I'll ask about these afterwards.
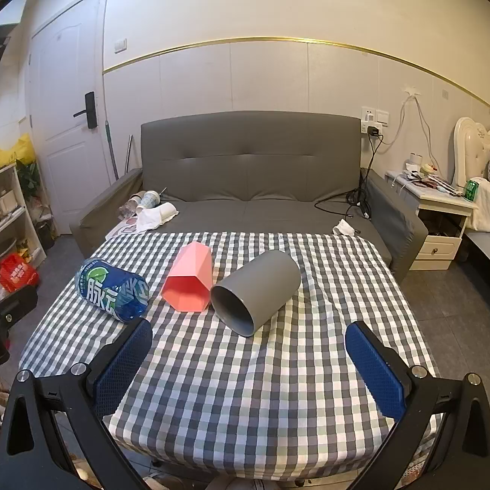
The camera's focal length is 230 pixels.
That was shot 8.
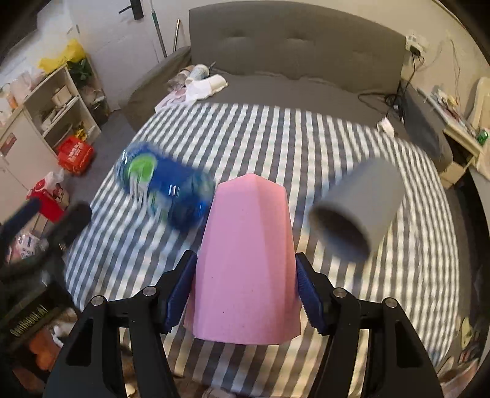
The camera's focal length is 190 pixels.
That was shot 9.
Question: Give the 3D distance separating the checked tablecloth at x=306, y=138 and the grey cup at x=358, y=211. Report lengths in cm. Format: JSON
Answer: {"value_cm": 17.0}

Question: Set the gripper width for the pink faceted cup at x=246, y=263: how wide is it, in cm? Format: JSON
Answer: {"value_cm": 5.7}

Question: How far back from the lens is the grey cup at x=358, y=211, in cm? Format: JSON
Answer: {"value_cm": 12.0}

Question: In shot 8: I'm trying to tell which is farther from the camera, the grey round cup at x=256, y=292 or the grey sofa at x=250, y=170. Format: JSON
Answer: {"value": "grey sofa"}

